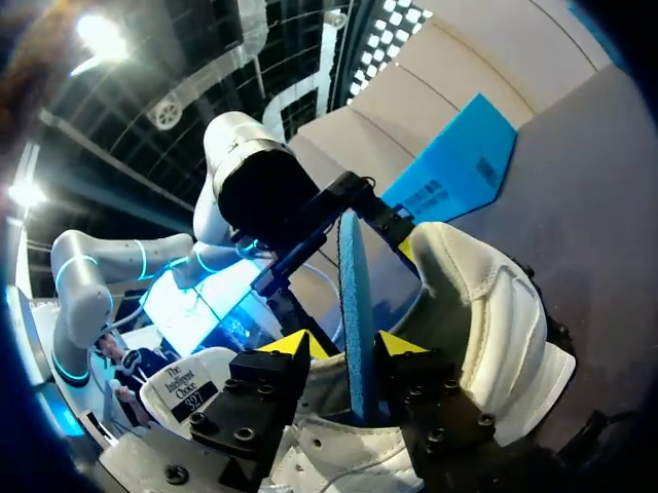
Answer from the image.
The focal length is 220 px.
[INFO] camera-to-point x=212, y=316 distance (centimetres): 143.0
[INFO] proximity winner point x=390, y=77 vs point x=281, y=266: point x=281, y=266
[INFO] range to point x=477, y=282 (centimetres): 7.6
[INFO] depth of point x=492, y=182 (centimetres): 29.3
[INFO] depth reading for point x=425, y=253 (centimetres): 10.4
